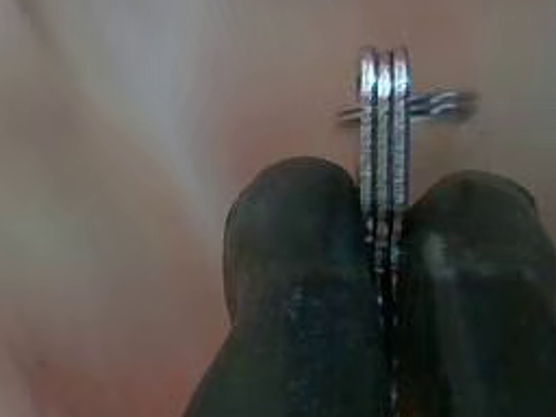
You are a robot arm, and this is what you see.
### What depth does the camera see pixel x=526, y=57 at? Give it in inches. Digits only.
4.8

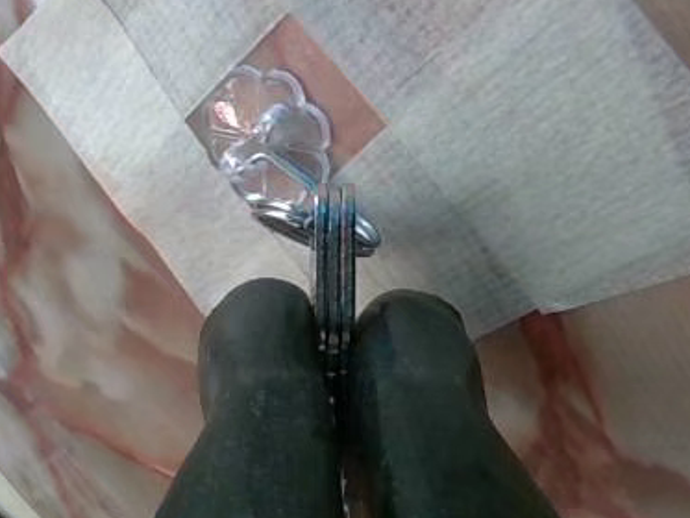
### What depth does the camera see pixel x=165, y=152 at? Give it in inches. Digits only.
5.2

